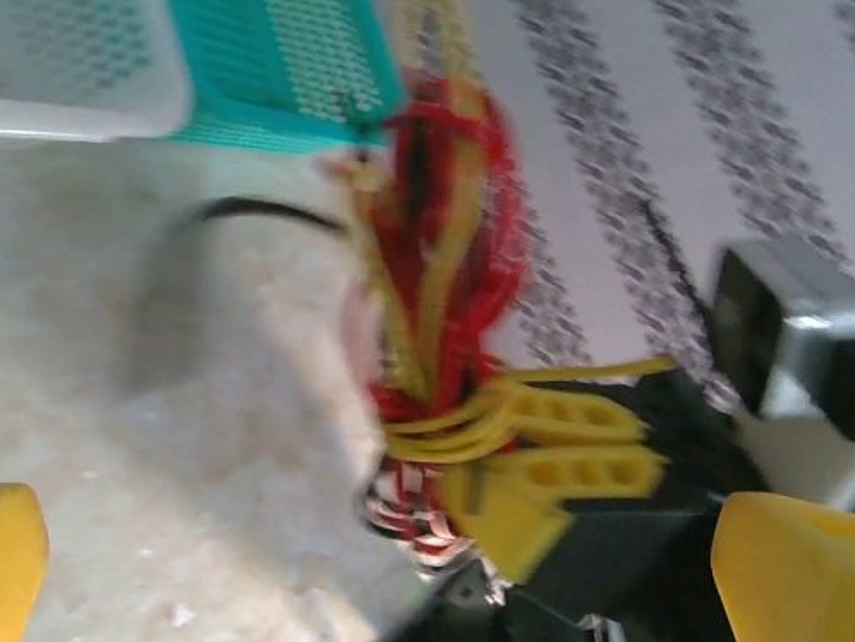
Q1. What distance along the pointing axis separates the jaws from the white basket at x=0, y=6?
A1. Roughly 36.6 centimetres ahead of the tips.

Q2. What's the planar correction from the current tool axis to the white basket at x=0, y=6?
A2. It needs 23.0 centimetres to the left and 4.2 centimetres up.

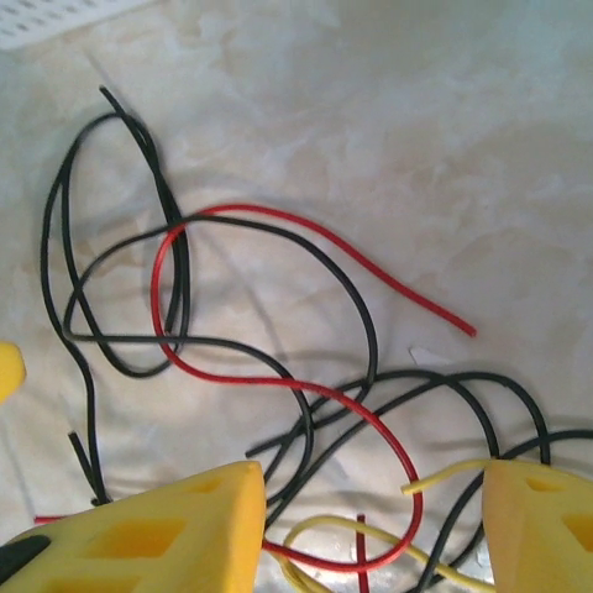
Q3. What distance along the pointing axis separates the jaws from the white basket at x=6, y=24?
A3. Roughly 19.2 centimetres ahead of the tips.

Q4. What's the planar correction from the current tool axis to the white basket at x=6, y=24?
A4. It needs 17.0 centimetres to the left and 9.1 centimetres up.

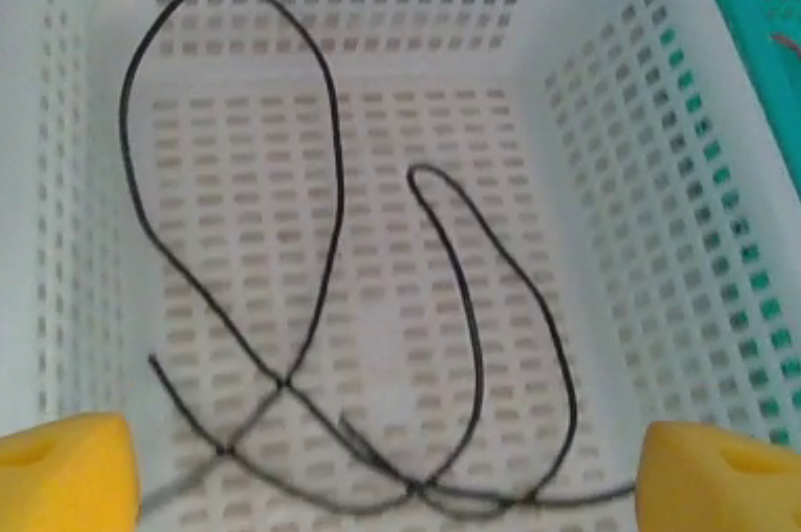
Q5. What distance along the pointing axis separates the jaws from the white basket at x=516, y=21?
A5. Roughly 31.2 centimetres ahead of the tips.

